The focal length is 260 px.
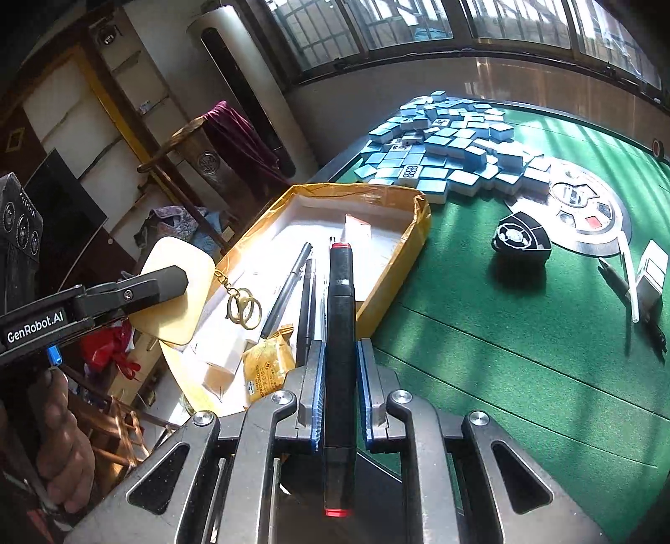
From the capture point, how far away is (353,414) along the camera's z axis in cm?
10.2

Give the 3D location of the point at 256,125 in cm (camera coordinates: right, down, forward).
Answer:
(-54.4, -107.2, 145.2)

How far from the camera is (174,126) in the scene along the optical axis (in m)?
1.22

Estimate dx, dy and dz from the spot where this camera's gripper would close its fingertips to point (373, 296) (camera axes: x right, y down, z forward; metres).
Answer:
(0.028, -0.025, 0.076)

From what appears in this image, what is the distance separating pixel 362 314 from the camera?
199 millimetres

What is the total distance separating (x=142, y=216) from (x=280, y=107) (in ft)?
4.06

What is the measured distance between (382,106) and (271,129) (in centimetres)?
74.4

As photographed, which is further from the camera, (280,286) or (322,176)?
(322,176)

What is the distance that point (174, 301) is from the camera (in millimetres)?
130

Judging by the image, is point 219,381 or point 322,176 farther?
point 322,176

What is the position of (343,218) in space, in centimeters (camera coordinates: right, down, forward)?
(1.0, -9.1, 35.4)

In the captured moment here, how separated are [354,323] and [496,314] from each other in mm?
160

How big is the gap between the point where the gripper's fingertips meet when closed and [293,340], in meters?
0.14

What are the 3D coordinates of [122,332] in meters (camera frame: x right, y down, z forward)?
(-1.381, 0.317, 1.207)

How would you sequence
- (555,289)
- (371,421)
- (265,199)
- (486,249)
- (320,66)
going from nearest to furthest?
(371,421)
(555,289)
(486,249)
(265,199)
(320,66)

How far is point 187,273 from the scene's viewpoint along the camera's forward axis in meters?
0.14

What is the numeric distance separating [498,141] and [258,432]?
0.50 m

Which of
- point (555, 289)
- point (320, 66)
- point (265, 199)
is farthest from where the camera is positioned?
point (320, 66)

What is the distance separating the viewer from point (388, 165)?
38.6cm

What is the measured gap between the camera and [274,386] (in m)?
0.20

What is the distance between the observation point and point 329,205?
1.230ft

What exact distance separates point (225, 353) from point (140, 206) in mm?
1751

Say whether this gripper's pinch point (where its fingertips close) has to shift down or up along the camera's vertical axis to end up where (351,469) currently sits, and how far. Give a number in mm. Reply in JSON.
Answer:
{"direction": "down", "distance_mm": 45}

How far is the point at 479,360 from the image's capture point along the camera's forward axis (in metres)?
0.19

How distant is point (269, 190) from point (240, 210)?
18.3 centimetres

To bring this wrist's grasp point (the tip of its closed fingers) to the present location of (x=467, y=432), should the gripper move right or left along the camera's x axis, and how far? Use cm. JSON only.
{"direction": "right", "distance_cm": 4.0}

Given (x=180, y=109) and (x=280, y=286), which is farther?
(x=180, y=109)
